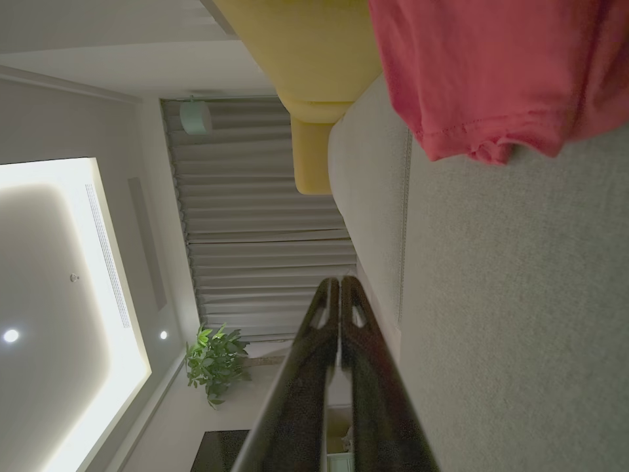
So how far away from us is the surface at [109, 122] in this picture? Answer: 3102 millimeters
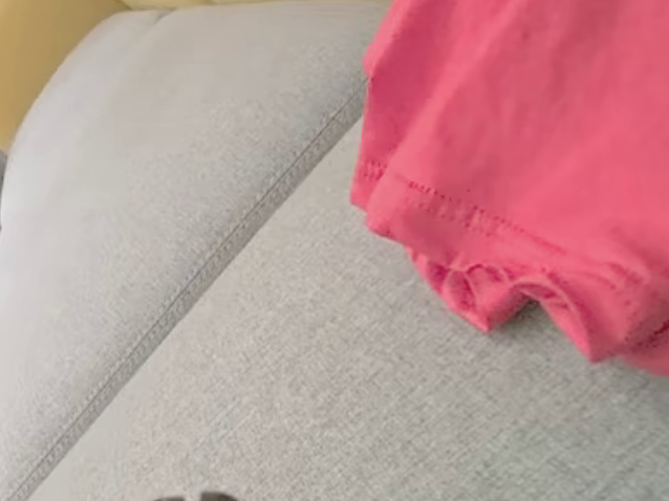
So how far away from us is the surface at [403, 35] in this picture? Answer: 276 millimeters
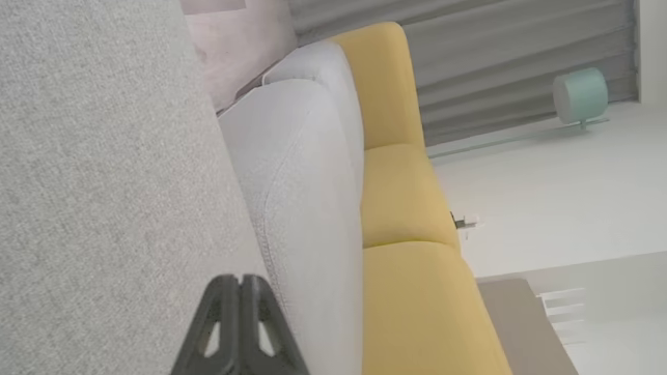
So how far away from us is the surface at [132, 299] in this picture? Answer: 212 millimeters
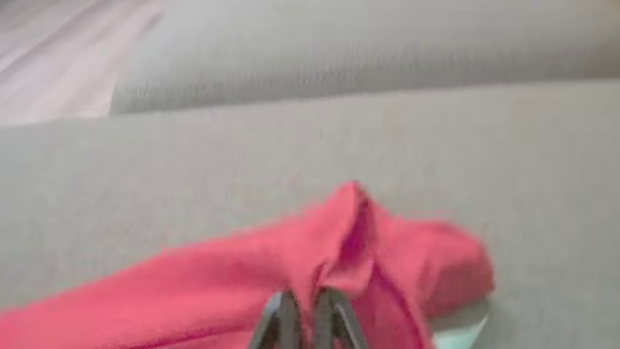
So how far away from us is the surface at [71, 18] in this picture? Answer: 2215 millimeters
